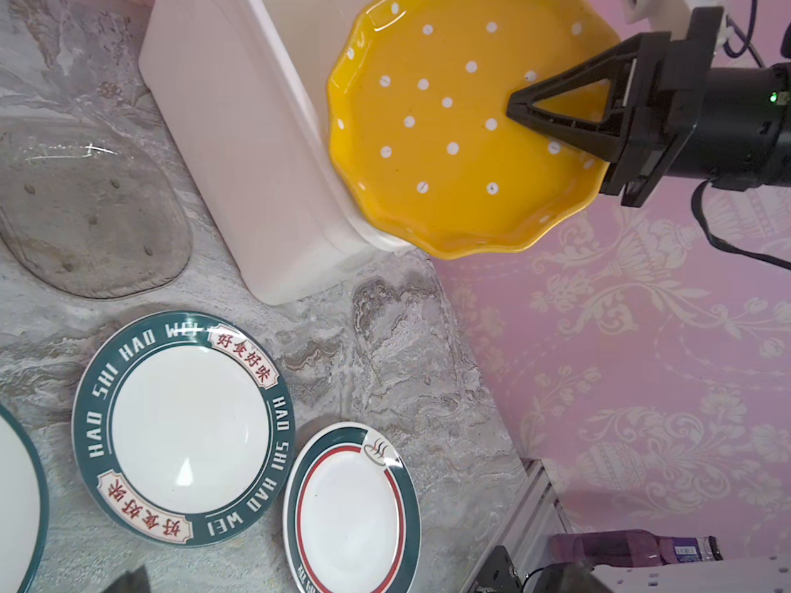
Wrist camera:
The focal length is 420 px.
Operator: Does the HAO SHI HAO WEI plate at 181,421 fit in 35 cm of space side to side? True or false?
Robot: true
